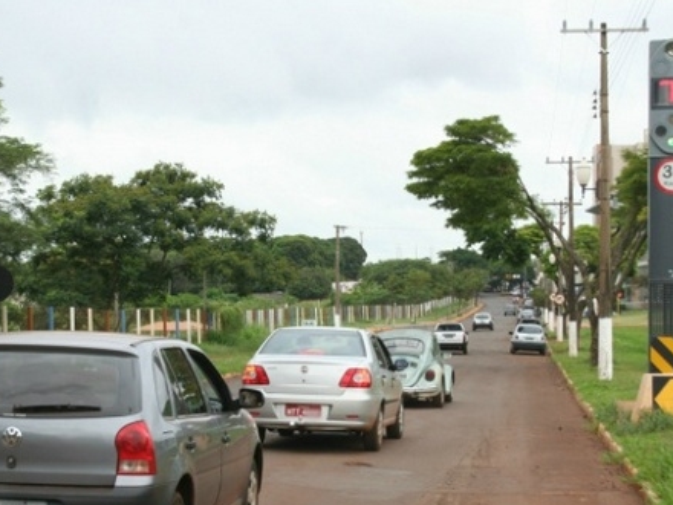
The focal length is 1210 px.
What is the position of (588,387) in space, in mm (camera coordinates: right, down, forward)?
(5699, 3066, 27336)

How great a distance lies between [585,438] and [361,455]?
443cm

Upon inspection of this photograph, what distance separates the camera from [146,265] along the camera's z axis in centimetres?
4405

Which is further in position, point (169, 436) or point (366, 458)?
point (366, 458)

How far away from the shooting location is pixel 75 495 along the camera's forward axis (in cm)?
676

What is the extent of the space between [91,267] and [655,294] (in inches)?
1108

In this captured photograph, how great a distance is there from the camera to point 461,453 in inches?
619

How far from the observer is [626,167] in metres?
37.3

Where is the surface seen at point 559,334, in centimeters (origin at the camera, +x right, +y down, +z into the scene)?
(1280, 471, 6947)

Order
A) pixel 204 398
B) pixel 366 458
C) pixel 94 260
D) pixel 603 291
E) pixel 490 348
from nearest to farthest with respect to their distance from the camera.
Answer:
pixel 204 398 → pixel 366 458 → pixel 603 291 → pixel 94 260 → pixel 490 348

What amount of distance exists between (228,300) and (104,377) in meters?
61.9

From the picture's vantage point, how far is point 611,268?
116ft

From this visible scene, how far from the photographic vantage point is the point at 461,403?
25031 millimetres

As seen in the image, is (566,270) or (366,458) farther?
(566,270)

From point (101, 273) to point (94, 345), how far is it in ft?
118

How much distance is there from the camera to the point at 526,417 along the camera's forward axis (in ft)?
72.1

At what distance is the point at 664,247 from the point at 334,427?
19.7ft

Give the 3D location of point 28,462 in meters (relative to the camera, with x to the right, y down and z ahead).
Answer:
(-1.73, 1.18, 6.77)

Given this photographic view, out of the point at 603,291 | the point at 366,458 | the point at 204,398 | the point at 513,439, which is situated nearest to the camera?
the point at 204,398

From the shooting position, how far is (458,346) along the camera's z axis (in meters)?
53.4

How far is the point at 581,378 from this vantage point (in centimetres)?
3138

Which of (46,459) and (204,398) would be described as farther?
(204,398)

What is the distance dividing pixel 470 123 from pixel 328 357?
25.1m
